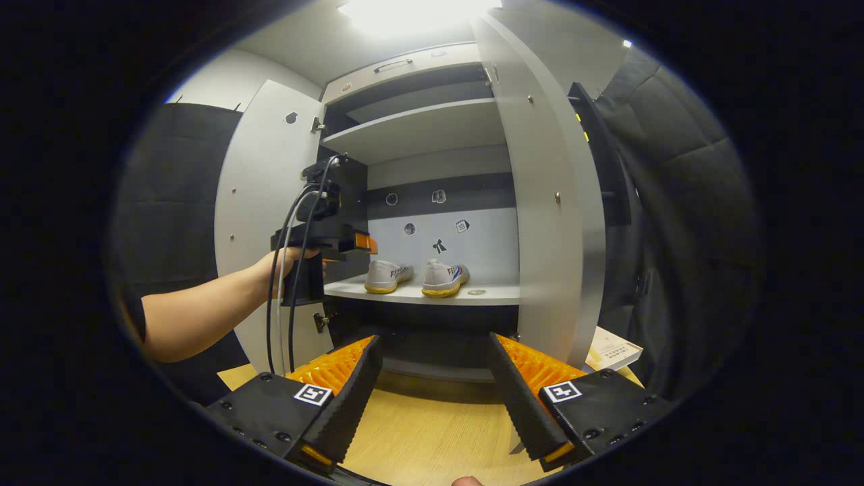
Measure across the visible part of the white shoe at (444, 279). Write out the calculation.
Actual size: about 7.2 cm
Edges: (424, 276), (461, 283)
Size in pixels = sqrt((461 - 424)^2 + (283 - 276)^2) = 38 px
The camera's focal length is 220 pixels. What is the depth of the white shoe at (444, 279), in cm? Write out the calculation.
Distance = focal length * actual size / size in pixels = 220 * 7.2 / 38 = 41.7 cm
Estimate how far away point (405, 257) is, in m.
0.701
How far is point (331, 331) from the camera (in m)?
0.500
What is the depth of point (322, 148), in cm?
49.4
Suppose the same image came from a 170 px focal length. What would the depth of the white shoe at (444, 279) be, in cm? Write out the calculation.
Distance = focal length * actual size / size in pixels = 170 * 7.2 / 38 = 32.2 cm
